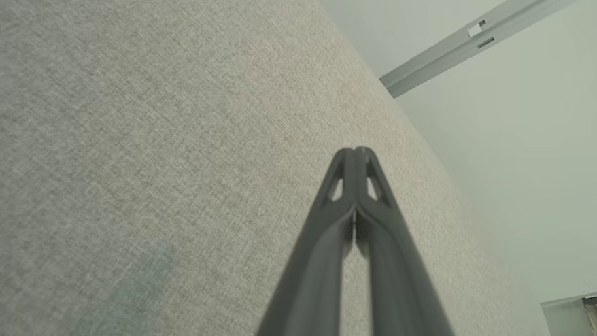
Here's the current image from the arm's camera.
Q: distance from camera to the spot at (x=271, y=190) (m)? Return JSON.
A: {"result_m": 0.201}
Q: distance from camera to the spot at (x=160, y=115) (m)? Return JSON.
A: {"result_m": 0.170}
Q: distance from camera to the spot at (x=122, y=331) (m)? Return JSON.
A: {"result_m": 0.136}
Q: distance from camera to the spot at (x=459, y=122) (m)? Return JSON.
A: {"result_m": 0.754}
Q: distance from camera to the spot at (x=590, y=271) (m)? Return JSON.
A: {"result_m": 0.920}
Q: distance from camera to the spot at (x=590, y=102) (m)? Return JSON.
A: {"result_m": 0.619}
